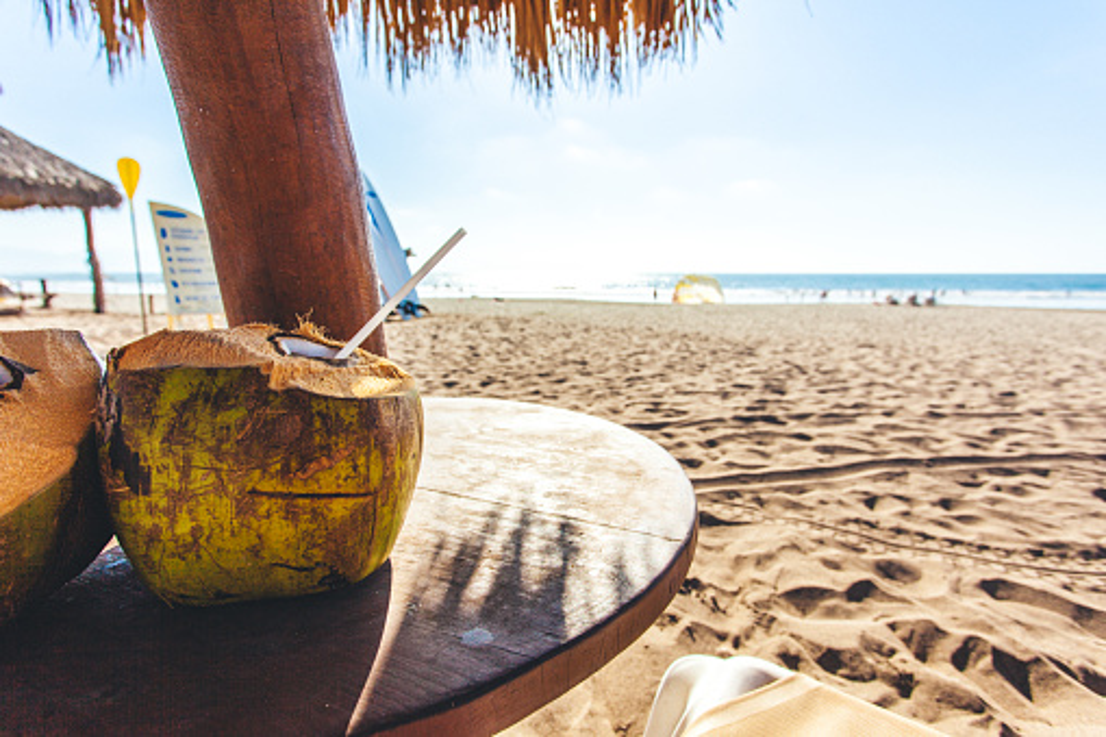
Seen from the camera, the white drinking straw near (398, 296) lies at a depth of 36.3 cm.
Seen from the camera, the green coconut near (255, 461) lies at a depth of 31.4 cm.
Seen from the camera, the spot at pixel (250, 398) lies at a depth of 31.6 cm.
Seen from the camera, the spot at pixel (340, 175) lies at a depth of 44.0 cm.
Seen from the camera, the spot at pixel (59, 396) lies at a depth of 32.8 cm.
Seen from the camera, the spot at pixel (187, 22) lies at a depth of 39.9 cm.
